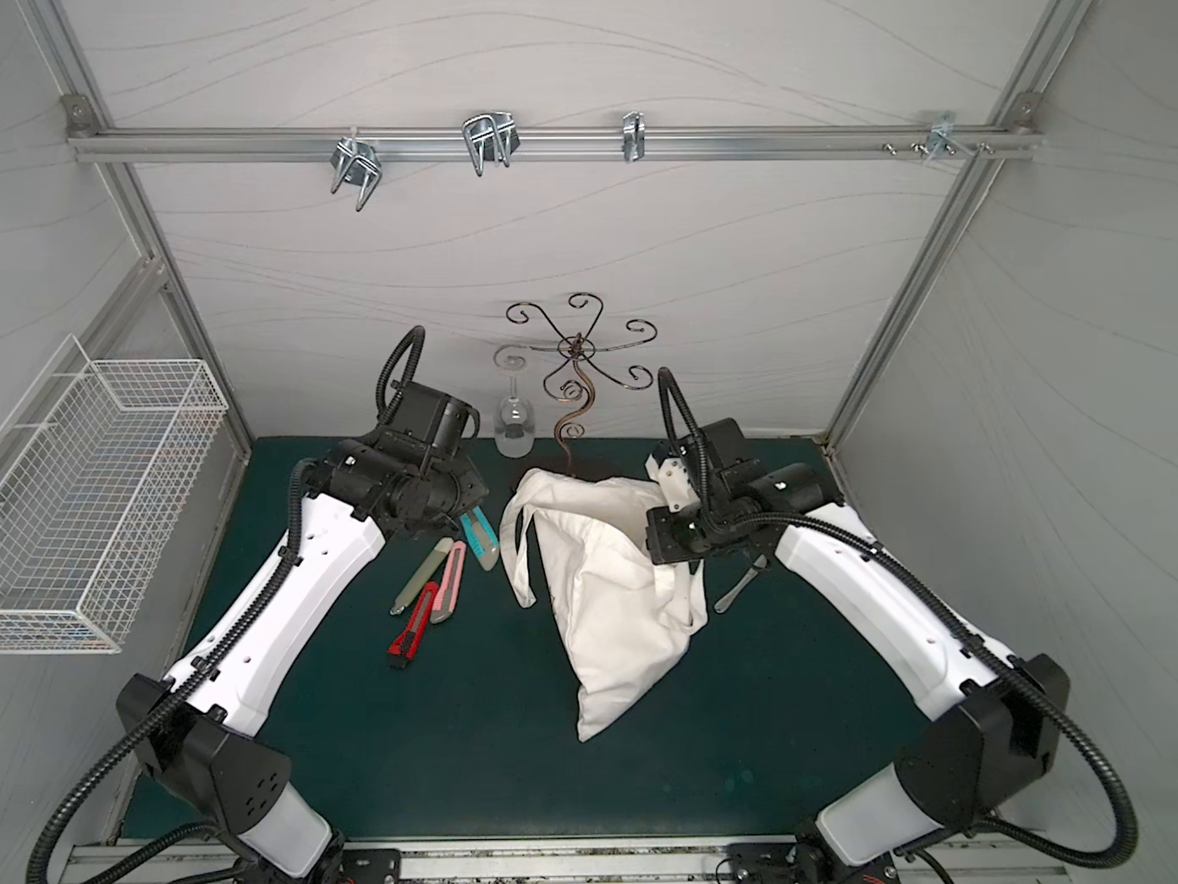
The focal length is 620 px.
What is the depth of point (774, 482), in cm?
56.9
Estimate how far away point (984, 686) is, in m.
0.436
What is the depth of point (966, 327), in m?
0.923
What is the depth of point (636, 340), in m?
0.926
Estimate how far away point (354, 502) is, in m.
0.495
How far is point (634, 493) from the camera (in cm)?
84.2
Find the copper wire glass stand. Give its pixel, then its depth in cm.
(568, 379), 85.5 cm
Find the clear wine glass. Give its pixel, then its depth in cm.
(511, 422), 97.0 cm
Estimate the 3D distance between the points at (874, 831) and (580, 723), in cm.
36.5
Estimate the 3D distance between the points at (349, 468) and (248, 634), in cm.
15.0
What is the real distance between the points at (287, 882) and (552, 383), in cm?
67.9
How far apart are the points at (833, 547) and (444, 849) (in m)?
0.597
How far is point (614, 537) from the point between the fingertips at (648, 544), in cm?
8.2
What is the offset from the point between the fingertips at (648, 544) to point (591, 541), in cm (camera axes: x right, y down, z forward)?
-8.4, -0.8, -6.2
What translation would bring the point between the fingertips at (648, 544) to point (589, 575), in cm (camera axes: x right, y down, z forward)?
-8.6, 3.4, -5.9
